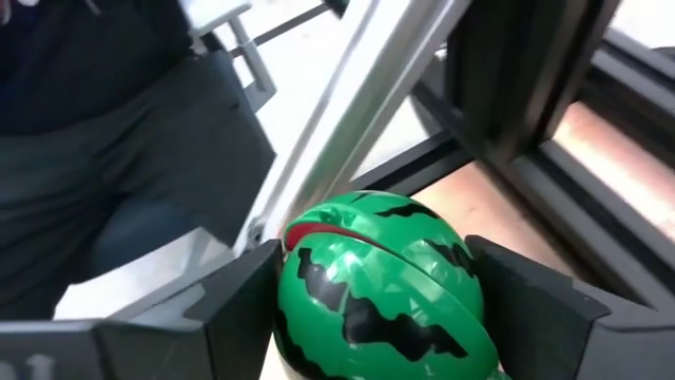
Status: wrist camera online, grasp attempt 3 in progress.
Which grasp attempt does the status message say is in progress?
Attempt 3
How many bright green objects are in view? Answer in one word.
One
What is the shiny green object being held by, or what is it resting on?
Held between dark gripper jaws
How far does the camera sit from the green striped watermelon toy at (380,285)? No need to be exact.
About 0.07 metres from the camera.
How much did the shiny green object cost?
The photo doesn't show its price, so I can't tell.
